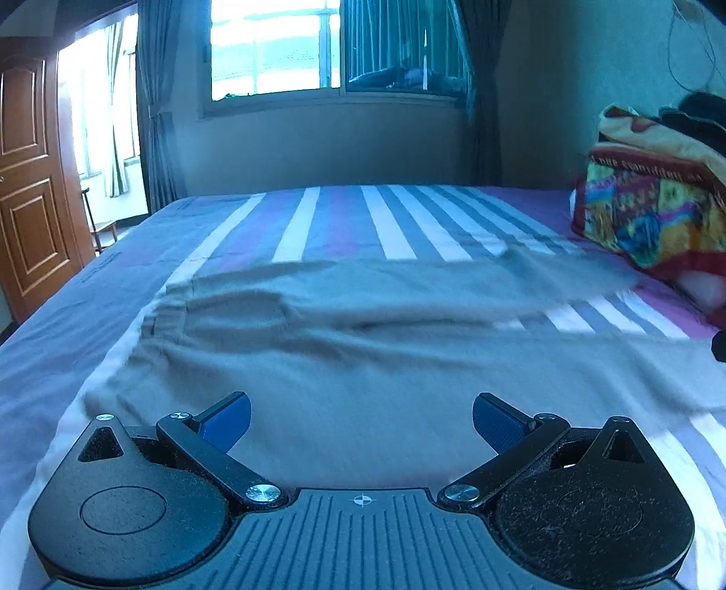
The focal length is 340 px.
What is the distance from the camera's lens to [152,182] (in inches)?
59.20

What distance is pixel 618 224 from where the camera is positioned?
70.3 cm

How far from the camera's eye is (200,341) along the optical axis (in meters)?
0.40

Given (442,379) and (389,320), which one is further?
(389,320)

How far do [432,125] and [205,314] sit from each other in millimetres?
1845

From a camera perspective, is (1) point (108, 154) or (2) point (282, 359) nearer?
(2) point (282, 359)

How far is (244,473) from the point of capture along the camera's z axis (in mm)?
67

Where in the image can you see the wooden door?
(32, 191)

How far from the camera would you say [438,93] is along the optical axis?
70.85 inches

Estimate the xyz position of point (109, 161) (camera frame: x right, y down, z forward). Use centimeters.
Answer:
(-248.1, -149.2, 235.8)

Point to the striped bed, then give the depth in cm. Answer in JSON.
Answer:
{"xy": [345, 218], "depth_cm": 90.8}

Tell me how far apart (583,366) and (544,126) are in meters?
1.94

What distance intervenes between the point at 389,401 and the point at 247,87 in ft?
6.92

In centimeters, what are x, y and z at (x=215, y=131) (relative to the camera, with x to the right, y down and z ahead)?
(-82.2, -101.3, 156.1)

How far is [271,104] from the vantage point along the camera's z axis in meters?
1.59

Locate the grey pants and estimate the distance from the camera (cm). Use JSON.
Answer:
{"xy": [363, 363], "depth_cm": 36.7}

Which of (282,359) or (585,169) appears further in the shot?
(585,169)

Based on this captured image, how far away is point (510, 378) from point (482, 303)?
0.501 ft

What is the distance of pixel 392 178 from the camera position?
1.86 metres

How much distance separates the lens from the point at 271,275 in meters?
0.59
